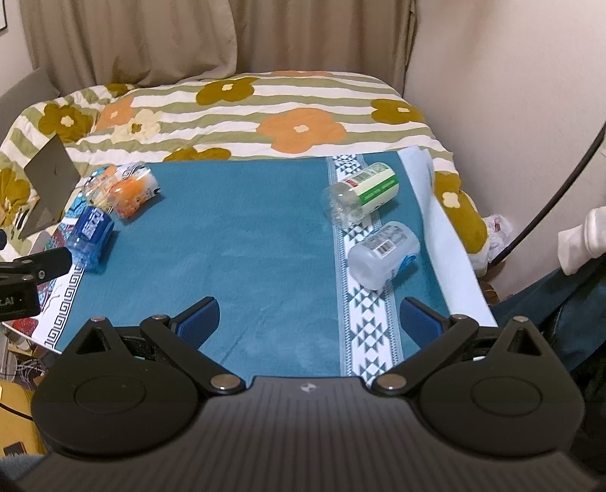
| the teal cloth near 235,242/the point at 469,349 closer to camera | point at 469,349 |
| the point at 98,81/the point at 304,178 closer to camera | point at 304,178 |
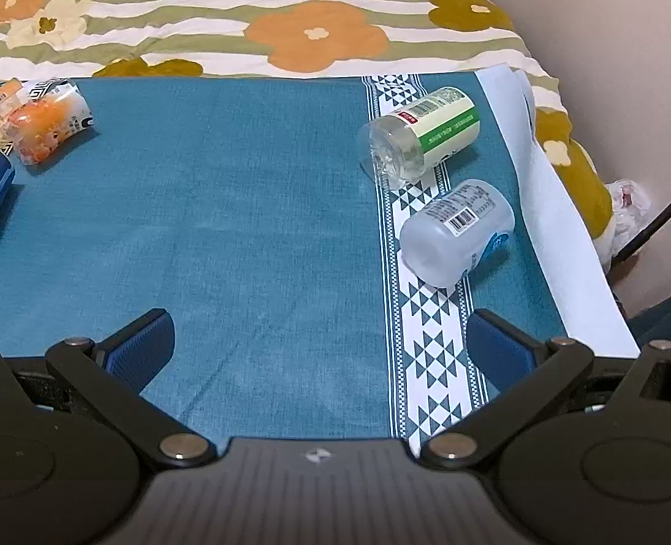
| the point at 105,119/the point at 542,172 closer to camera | point at 542,172 |
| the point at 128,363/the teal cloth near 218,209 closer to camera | point at 128,363 |
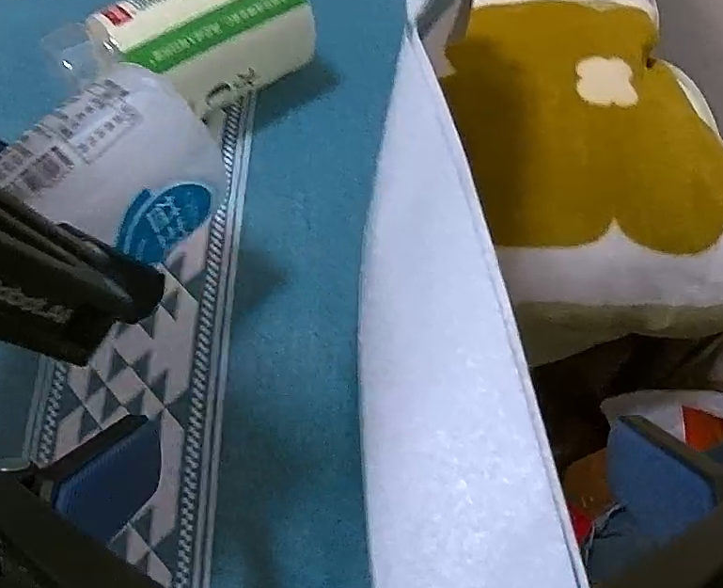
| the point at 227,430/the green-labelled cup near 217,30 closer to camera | point at 227,430 |
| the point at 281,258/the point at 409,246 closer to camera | point at 409,246 |
